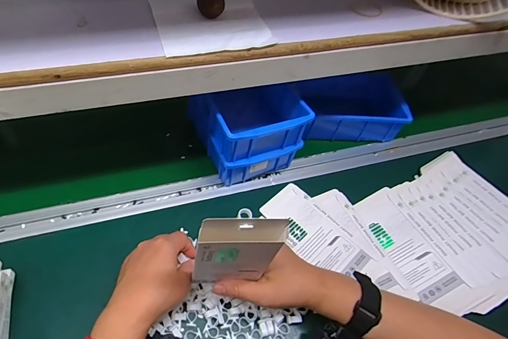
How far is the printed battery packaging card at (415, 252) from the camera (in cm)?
47.1
